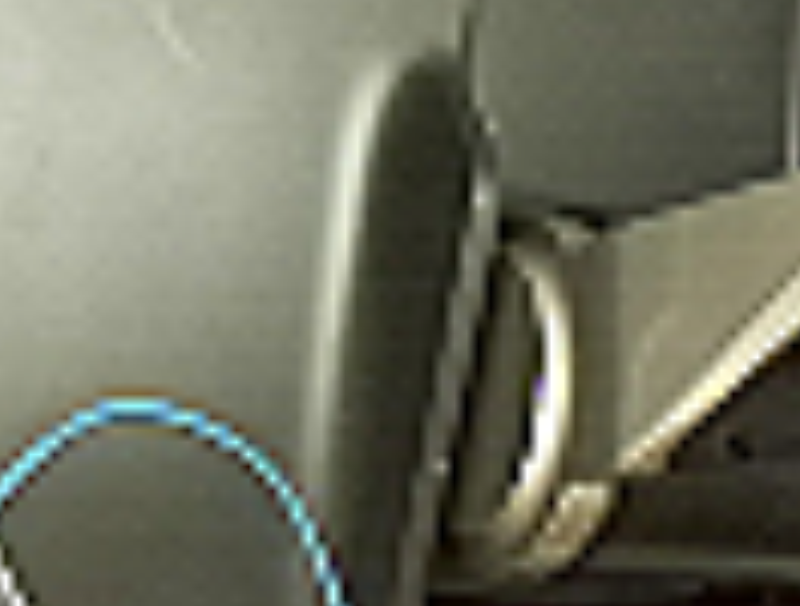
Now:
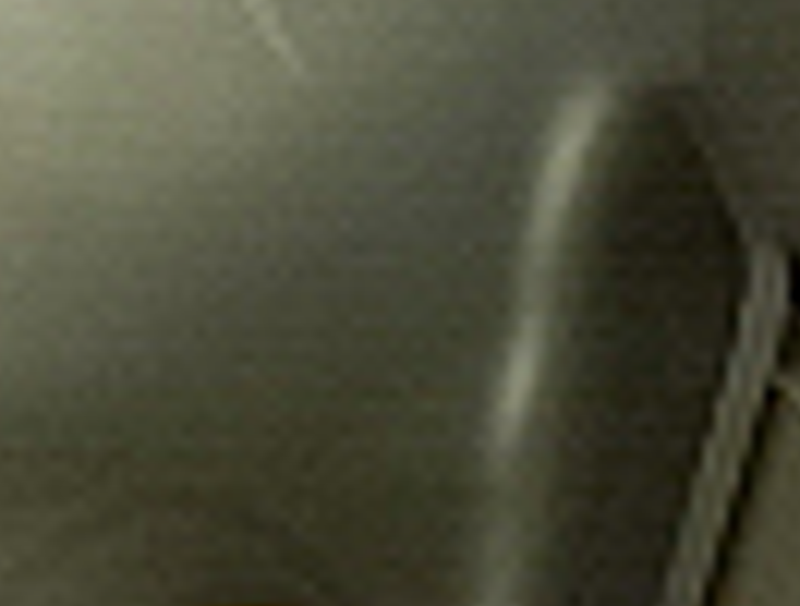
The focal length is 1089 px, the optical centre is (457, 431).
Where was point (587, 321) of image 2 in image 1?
[384, 221]
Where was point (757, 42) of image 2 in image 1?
[513, 53]
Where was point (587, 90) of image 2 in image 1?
[379, 73]
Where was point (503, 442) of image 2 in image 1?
[333, 303]
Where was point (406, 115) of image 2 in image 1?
[260, 91]
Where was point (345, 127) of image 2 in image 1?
[221, 98]
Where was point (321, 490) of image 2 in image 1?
[212, 332]
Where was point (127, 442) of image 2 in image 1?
[84, 294]
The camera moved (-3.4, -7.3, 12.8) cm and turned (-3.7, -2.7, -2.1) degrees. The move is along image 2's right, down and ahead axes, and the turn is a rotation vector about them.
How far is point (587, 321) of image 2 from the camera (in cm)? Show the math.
Same point in image 1: (384, 221)
Lens distortion: small
With the camera's turn undone = (384, 221) rotated by (3.7, 2.7, 2.1) degrees = (444, 146)
Shift in y = 146 - 321 = -175 px
Pixels from centre = 146 - 431 = -285 px
Depth = (focal length · move down - pixels from centre · move ahead) / shift = (1089 · (-7.3) - (-285) · 12.8) / (-175) = (-7949.7 - (-3648)) / (-175) = -4301.7 / (-175) = 24.6 cm
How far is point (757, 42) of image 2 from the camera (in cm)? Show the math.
Same point in image 1: (513, 53)
Lens distortion: small
With the camera's turn undone = (513, 53) rotated by (3.7, 2.7, 2.1) degrees = (582, -26)
Shift in x = 582 - 757 = -175 px
Pixels from centre = 582 - 457 = 125 px
Depth = (focal length · move right - pixels from centre · move ahead) / shift = (1089 · (-3.4) - 125 · 12.8) / (-175) = (-3702.6 - 1600) / (-175) = -5302.6 / (-175) = 30.3 cm
